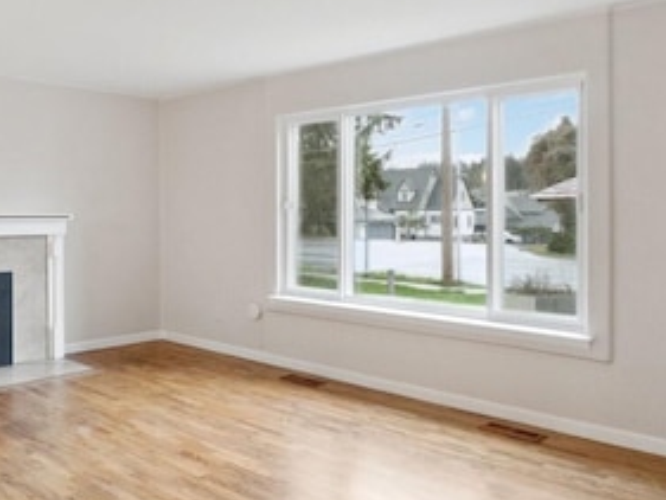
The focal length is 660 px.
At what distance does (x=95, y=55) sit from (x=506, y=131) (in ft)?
9.49

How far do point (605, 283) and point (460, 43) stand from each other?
5.70 feet

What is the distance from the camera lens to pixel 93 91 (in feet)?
19.1

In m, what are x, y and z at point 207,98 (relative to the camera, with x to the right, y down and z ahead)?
(-1.19, -1.43, 5.98)

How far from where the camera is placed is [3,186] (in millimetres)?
5241

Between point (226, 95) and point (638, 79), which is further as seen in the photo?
point (226, 95)

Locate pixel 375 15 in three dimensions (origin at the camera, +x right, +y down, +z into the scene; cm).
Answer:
(23, -136, 376)

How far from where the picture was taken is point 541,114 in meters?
4.20

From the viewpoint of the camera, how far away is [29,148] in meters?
5.39

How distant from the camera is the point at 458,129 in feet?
15.0

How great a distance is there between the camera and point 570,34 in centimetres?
394

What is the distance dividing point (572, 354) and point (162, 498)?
7.99 ft

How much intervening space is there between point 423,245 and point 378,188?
1.98 feet

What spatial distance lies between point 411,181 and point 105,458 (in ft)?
9.18

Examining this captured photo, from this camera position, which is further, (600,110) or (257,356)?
(257,356)

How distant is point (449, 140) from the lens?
4627 mm

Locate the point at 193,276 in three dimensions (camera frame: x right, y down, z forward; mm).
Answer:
(-1361, 235, 6207)

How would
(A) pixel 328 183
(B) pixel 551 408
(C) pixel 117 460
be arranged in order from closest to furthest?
(C) pixel 117 460 → (B) pixel 551 408 → (A) pixel 328 183

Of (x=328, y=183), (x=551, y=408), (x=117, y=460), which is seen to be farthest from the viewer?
(x=328, y=183)

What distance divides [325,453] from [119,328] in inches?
130

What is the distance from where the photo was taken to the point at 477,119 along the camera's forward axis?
4.46 metres

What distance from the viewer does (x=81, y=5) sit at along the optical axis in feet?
11.1

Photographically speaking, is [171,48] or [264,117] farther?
[264,117]
